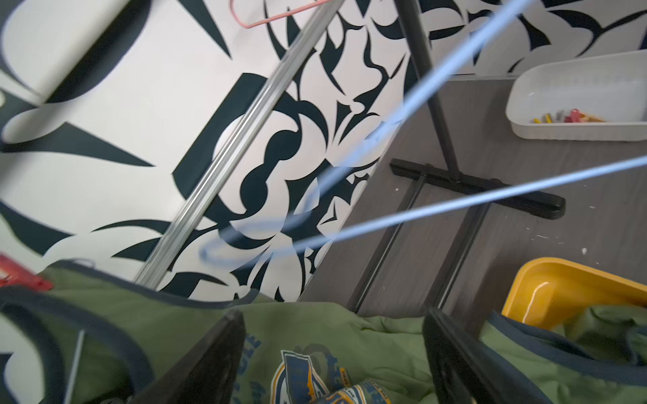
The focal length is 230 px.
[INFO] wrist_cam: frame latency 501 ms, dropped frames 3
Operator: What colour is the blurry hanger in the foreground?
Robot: The blurry hanger is light blue.
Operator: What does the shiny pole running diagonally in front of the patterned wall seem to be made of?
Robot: It seems to be made of metal.
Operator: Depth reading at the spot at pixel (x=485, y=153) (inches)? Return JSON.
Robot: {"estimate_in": 22.5}
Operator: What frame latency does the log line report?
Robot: 501 ms
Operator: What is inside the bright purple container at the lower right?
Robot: The container at the lower right is yellow, not purple, and green fabric can be seen at it.
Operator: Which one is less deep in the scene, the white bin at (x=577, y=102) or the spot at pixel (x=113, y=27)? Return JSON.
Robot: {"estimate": "spot at pixel (x=113, y=27)"}
